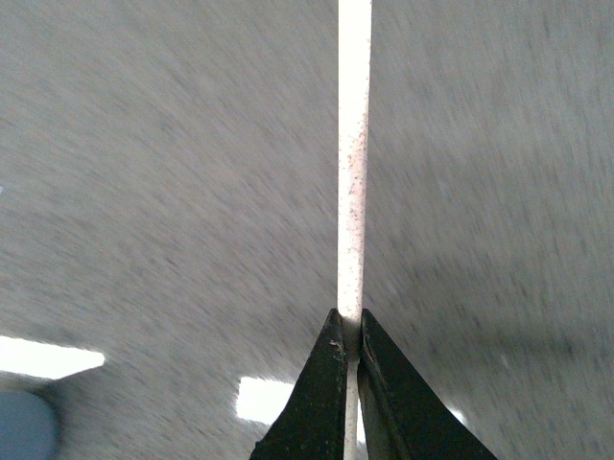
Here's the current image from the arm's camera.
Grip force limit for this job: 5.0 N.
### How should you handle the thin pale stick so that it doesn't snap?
Grip gently and avoid bending it

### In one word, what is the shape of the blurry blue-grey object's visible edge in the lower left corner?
Curved

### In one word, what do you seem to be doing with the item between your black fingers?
Holding

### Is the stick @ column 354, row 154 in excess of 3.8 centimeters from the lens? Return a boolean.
True

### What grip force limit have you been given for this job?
5.0 N

